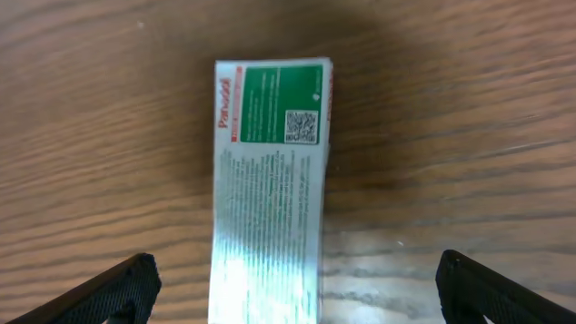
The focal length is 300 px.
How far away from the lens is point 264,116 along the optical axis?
0.410 ft

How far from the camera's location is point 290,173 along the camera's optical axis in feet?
0.402

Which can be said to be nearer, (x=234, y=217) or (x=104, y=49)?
(x=234, y=217)

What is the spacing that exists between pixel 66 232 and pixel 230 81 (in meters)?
0.149

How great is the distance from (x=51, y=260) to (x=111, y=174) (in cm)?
7.2

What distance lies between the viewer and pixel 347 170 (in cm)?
14.6

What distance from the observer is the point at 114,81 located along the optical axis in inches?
6.87

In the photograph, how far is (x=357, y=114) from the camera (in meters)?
0.144

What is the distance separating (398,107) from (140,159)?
5.67 inches

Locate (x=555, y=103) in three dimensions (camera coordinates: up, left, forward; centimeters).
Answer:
(2.5, -11.6, 12.6)

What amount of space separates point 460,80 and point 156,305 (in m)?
0.200

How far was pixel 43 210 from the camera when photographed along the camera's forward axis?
0.188 metres

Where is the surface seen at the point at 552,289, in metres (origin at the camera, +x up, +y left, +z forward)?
(-0.056, -0.116, 0.127)

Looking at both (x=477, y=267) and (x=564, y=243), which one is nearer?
(x=477, y=267)

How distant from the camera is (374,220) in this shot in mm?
143

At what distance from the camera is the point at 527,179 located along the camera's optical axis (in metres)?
0.129

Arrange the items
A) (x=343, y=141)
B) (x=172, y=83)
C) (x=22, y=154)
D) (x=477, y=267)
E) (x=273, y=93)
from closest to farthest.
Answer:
(x=477, y=267)
(x=273, y=93)
(x=343, y=141)
(x=172, y=83)
(x=22, y=154)

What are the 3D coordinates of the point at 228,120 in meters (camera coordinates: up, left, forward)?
(0.018, 0.026, 0.129)

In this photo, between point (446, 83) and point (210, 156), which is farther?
point (210, 156)

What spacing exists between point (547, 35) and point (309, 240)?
0.136 m

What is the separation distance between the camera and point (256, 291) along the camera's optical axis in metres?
0.128

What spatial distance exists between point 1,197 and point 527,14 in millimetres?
315

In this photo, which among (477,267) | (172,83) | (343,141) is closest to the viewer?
(477,267)
